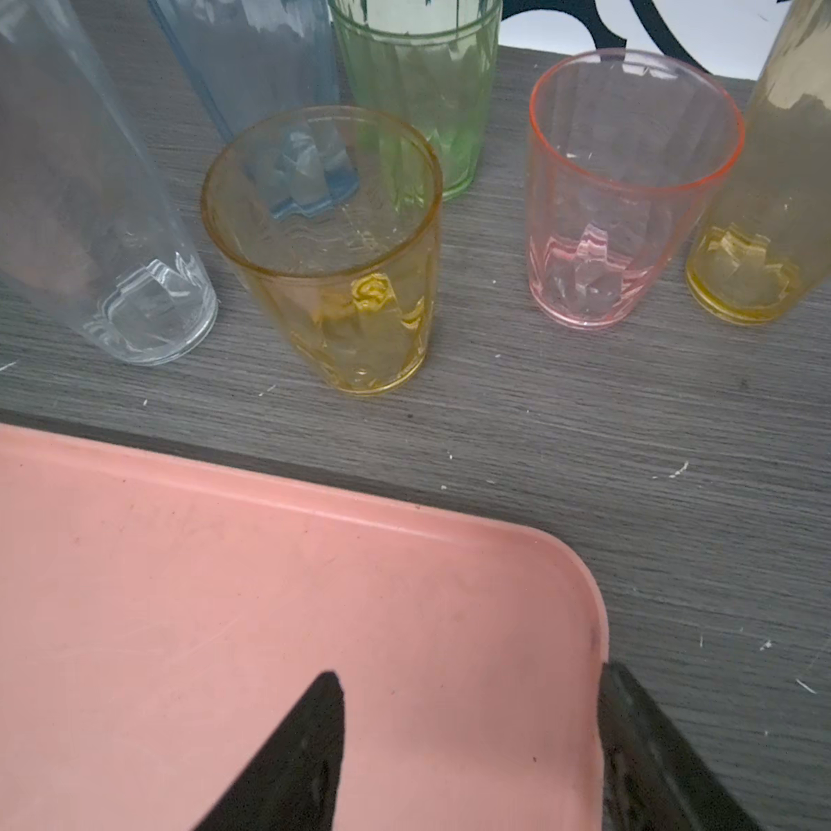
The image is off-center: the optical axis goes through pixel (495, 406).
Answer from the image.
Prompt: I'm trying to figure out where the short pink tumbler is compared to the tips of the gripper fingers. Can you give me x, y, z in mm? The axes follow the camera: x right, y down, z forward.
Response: (46, -129, 78)

